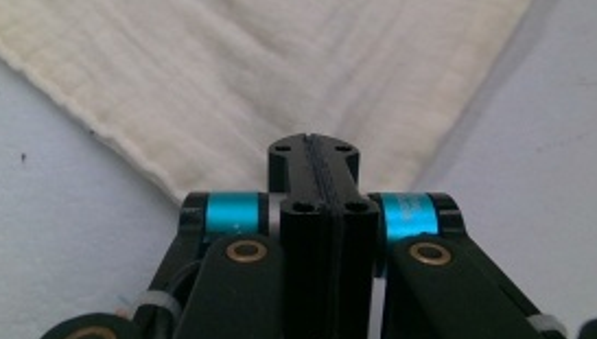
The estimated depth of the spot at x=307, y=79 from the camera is 14.3 centimetres.
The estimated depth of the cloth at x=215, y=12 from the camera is 15.0 centimetres.
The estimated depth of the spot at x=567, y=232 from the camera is 13.1 centimetres.
